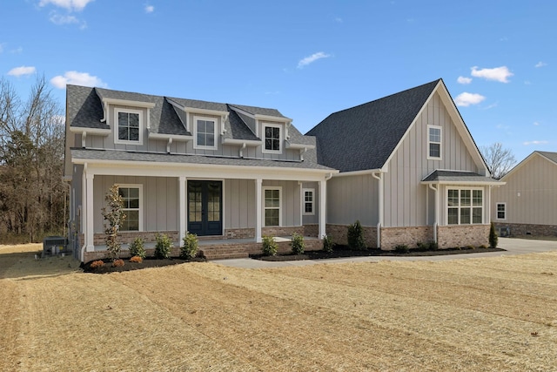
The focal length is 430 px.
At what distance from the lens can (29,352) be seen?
5.75m

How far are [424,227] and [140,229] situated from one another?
1211 centimetres

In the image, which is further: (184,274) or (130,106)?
(130,106)

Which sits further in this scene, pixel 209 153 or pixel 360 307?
pixel 209 153

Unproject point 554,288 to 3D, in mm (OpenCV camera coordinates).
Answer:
(6663, 2476, 10445)

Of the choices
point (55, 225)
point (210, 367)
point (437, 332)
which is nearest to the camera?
point (210, 367)

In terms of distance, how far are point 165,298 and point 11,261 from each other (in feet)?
35.2

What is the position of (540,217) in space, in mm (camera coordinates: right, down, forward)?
(16820, 2008, 27766)

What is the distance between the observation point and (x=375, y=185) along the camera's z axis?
18688 millimetres

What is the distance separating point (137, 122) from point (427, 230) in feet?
43.3

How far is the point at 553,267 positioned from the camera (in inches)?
562

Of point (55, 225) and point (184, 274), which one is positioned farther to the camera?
point (55, 225)

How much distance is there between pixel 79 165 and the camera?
16.6m

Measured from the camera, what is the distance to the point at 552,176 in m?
27.4

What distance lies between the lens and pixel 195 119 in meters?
17.6

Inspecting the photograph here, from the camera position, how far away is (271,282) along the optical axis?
1107 centimetres

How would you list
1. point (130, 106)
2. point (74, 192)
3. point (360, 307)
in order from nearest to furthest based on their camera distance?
point (360, 307) → point (130, 106) → point (74, 192)

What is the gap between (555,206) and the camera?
27016 millimetres

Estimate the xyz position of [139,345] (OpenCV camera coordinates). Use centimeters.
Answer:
(-192, 220, 599)

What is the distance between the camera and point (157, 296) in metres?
9.24

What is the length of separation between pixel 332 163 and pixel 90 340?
16.8 m

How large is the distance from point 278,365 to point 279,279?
646 cm

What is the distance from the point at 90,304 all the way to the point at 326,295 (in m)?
4.82
